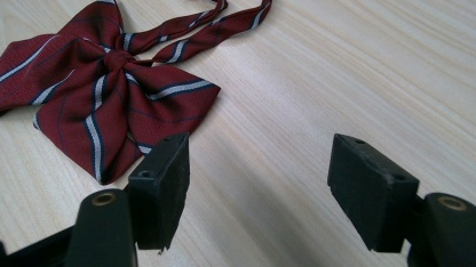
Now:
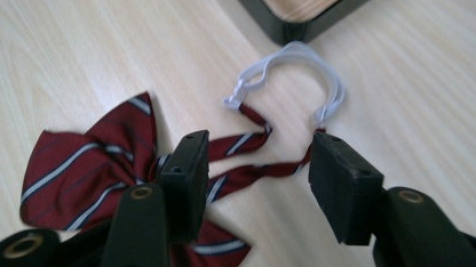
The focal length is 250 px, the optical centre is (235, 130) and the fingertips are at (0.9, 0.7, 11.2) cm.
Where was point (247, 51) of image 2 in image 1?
out of view
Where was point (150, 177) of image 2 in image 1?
[117, 45]
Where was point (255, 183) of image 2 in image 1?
[218, 47]
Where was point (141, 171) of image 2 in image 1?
[107, 40]
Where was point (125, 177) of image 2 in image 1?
[93, 49]
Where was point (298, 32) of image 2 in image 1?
out of view
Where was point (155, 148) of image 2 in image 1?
[120, 28]
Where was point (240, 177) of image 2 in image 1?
[204, 37]
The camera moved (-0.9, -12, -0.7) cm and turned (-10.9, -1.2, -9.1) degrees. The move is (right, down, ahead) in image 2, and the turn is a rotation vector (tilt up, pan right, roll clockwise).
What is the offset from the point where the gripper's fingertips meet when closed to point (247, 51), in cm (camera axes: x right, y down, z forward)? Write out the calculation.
Same point in image 1: out of view, so can't triangulate
Estimated depth ≈ 17.5 cm
Right of the camera = (x - centre x) × depth / focal length = (247 - 235) × 17.5 / 250 = 0.8 cm
Down from the camera = (y - centre y) × depth / focal length = (51 - 130) × 17.5 / 250 = -5.5 cm
From the fingertips = (right, down, depth) - fingertips = (0.8, -5.5, 17.5) - (0.9, 0.7, 11.2) = (-0.1, -6.2, 6.3) cm
Would the fingertips close on that exact spot? no
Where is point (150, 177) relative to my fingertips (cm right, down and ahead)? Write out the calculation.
Same point in image 1: (117, 45)
Lens distortion: small
Without the rotation = (117, 45) rotated by (10.9, 1.2, 9.1) degrees = (132, -31)
Disparity in y = -31 - 177 = -208 px
Pixels from centre = -31 - 130 = -161 px
Depth = (focal length × move down - pixels from centre × move ahead) / disparity = (250 × (-12) - (-161) × (-0.7)) / (-208) = (-3000 - 112.7) / (-208) = -3112.7 / (-208) = 15.0 cm
Right of the camera = (x - centre x) × depth / focal length = (150 - 235) × 15.0 / 250 = -5.1 cm
Down from the camera = (y - centre y) × depth / focal length = (177 - 130) × 15.0 / 250 = 2.8 cm
From the fingertips = (right, down, depth) - fingertips = (-5.1, 2.8, 15.0) - (0.9, 0.7, 11.2) = (-6.0, 2.1, 3.8) cm
Would the fingertips close on that exact spot? no
